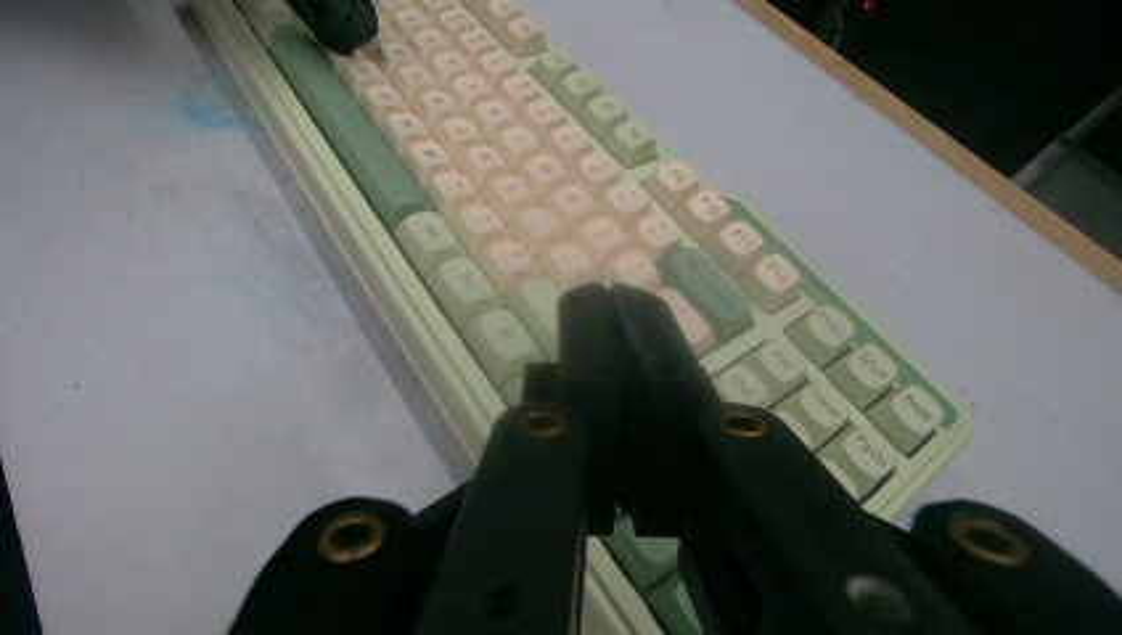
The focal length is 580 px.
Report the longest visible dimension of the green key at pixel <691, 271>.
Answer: About 36 millimetres.
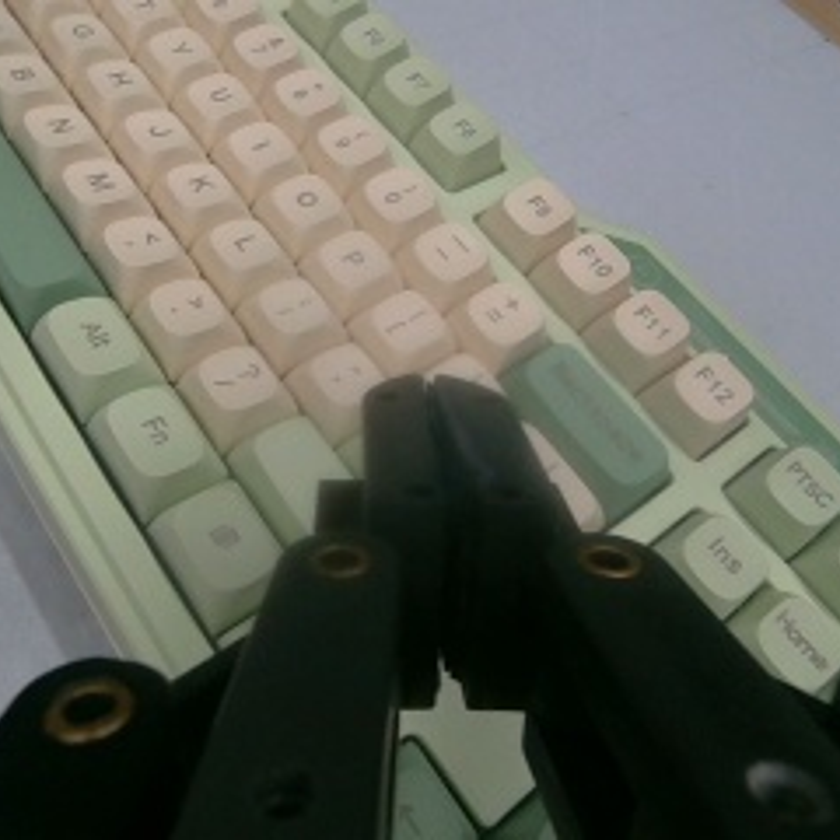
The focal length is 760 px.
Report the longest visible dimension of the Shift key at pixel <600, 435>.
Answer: About 35 millimetres.
